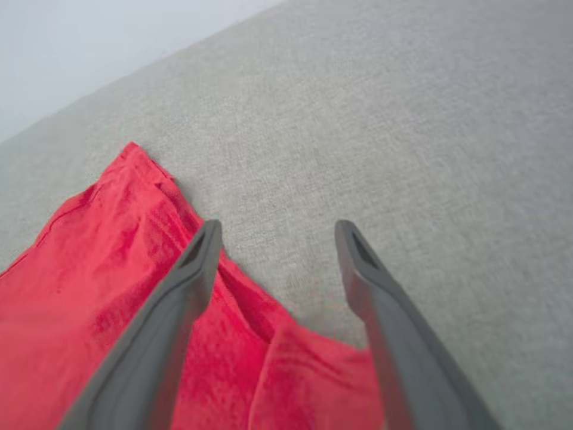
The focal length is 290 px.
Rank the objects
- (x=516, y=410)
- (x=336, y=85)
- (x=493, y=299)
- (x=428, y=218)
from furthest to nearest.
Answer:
(x=336, y=85) > (x=428, y=218) > (x=493, y=299) > (x=516, y=410)

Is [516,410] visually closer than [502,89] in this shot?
Yes

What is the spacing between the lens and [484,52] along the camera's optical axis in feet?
0.703

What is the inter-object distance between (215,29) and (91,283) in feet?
1.645

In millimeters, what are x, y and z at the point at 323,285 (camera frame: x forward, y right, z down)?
(165, 21, 40)

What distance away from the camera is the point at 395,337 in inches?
2.72

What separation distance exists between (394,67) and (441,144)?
0.281 feet

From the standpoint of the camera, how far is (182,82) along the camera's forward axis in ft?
1.028

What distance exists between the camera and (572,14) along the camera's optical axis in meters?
0.214

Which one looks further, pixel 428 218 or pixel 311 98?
pixel 311 98

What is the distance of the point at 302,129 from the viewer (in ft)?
0.722

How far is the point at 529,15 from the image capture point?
0.738 feet

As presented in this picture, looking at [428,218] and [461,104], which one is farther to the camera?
[461,104]

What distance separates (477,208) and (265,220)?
0.122 metres

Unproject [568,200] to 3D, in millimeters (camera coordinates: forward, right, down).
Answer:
(148, 145, -7)

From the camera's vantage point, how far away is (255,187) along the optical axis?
0.205 meters

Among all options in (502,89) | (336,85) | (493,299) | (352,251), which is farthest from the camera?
(336,85)

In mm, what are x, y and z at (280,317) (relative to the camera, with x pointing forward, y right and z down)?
(158, -3, 55)

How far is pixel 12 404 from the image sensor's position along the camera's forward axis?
0.562ft

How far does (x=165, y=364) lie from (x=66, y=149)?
35.4 centimetres

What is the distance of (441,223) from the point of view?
0.532ft

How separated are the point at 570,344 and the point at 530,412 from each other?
3.4cm

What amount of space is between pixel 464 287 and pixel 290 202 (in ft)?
0.352
